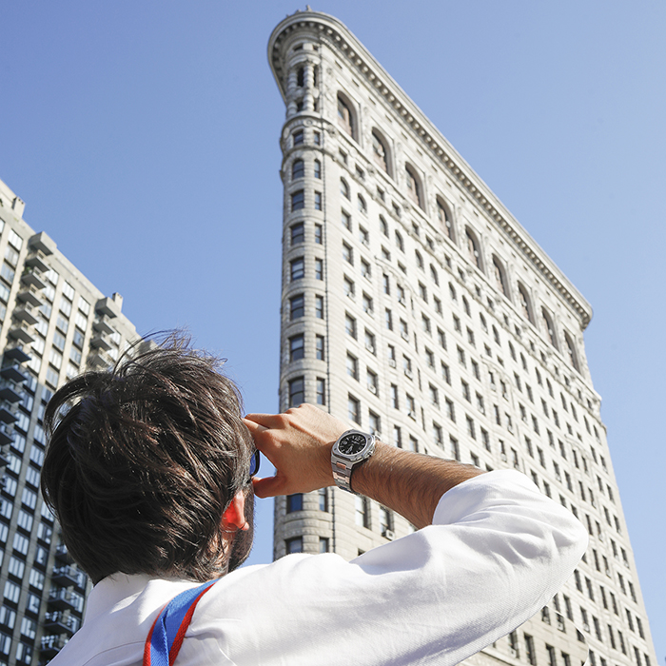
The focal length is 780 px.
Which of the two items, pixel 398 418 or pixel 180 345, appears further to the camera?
pixel 398 418

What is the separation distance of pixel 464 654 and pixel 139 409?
2.87 feet

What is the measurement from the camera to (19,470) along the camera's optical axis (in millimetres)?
68188

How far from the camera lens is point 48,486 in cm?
191

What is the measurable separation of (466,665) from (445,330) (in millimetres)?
47521

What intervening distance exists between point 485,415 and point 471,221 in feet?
64.9

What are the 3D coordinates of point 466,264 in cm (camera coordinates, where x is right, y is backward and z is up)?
(1007, -5906, 513)

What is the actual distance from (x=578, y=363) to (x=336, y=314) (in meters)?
39.1

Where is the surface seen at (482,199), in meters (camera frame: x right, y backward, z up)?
(12.81, -67.00, 11.43)

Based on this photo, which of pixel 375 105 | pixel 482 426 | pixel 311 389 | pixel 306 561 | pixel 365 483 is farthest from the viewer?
pixel 375 105

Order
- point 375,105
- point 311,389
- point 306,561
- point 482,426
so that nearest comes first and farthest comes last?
point 306,561
point 311,389
point 482,426
point 375,105

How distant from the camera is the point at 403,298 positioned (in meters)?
48.3

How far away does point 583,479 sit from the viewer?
6091cm

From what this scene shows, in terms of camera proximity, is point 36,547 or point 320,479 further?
point 36,547

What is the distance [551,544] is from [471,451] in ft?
153

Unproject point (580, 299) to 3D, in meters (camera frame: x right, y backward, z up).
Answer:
(24.48, -77.44, 3.34)

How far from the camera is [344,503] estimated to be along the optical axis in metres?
35.3

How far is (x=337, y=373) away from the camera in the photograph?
1529 inches

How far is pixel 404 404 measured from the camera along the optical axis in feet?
140

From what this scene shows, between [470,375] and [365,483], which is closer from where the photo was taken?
[365,483]

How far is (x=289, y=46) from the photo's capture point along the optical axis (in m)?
56.5

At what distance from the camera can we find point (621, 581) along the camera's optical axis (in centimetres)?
5691

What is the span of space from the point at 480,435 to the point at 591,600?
13.1m
